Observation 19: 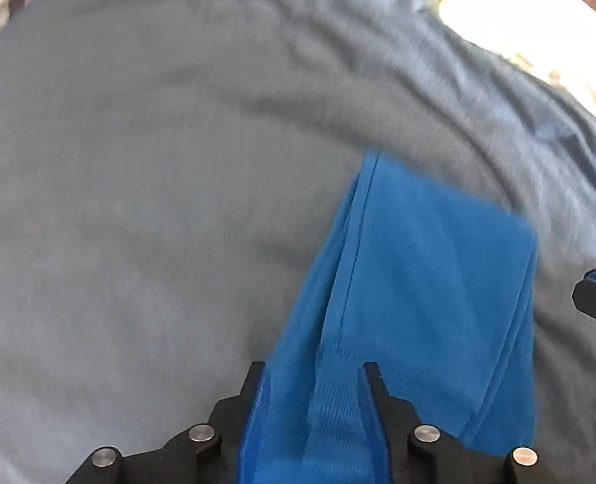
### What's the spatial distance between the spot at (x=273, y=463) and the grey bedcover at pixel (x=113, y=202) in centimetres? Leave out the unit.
19.2

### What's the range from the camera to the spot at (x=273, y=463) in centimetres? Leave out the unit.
13.4

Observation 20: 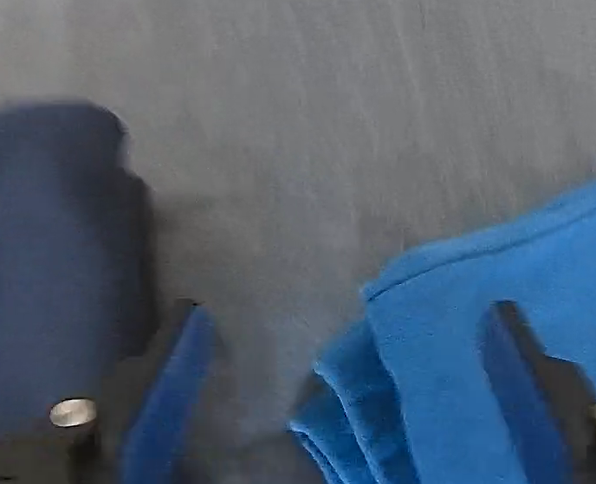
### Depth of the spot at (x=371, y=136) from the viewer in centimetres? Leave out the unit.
25.9

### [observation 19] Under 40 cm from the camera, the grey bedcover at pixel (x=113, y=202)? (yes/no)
Yes

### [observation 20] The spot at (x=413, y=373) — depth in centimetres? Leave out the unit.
16.8

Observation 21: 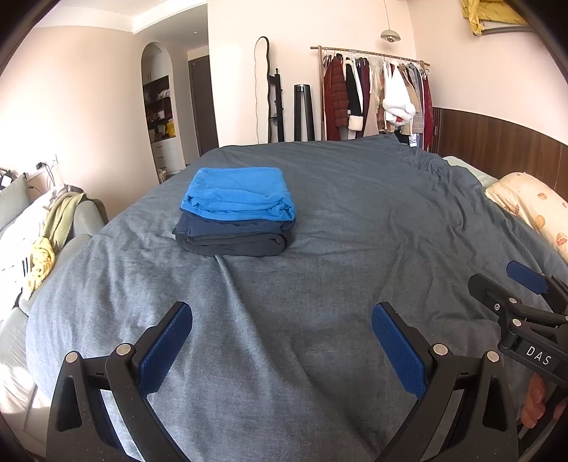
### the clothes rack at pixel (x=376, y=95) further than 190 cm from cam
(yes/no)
No

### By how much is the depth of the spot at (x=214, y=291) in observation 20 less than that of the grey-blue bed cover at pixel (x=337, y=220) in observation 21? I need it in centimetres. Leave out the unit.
29.8

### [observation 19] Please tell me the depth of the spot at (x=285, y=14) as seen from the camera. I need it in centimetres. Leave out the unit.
36.5

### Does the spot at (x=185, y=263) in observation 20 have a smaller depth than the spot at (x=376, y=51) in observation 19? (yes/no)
Yes

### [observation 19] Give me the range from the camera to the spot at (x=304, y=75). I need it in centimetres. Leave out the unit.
29.0

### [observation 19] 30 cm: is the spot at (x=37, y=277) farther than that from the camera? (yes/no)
No

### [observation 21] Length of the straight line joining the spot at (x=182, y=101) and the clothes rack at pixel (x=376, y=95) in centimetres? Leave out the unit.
276.2

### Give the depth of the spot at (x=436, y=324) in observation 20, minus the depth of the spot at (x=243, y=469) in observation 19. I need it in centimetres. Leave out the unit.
10.8

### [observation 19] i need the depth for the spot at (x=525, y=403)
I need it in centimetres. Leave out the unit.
13.9

